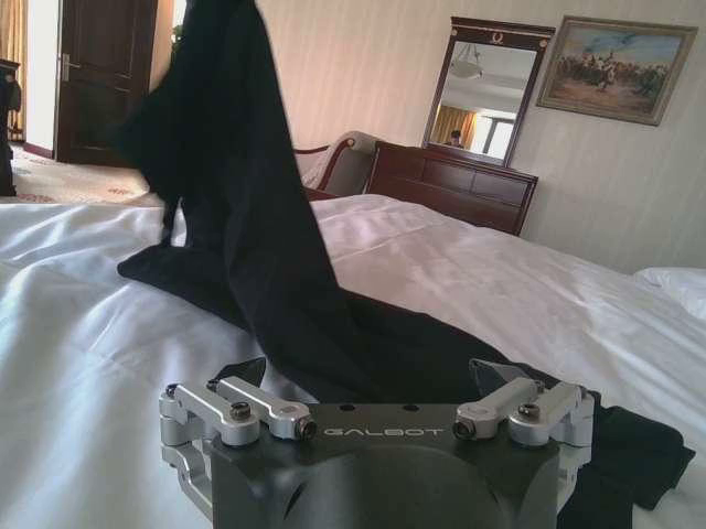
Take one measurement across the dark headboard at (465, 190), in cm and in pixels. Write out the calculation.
Physical size ≈ 111.8 cm
Edge pixels: (373, 168), (528, 205)
Size in the image = √((528 - 373)² + (205 - 168)²) = 159 px
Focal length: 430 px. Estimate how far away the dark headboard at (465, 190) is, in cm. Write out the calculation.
Distance = focal length · physical size / size in the image = 430 · 111.8 / 159 = 302.4 cm
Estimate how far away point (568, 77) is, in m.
3.027
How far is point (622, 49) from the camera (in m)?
2.882
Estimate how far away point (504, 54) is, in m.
3.129
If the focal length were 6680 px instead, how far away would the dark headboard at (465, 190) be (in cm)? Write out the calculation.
Distance = focal length · physical size / size in the image = 6680 · 111.8 / 159 = 4697.0 cm
